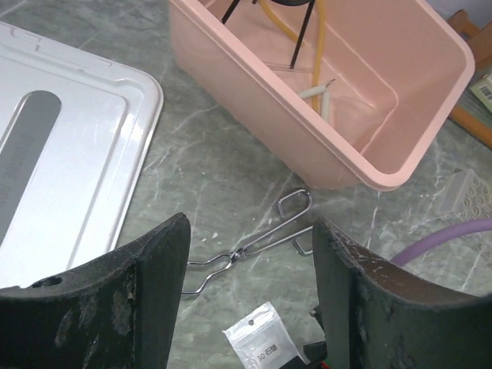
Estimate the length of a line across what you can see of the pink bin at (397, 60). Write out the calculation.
Actual size ~ 27.5 cm
Edge pixels: (206, 89), (463, 89)
Size in the image = 463 - 206 = 257 px
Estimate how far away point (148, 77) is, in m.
0.382
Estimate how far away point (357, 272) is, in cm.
8.4
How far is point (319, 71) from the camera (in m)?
0.467
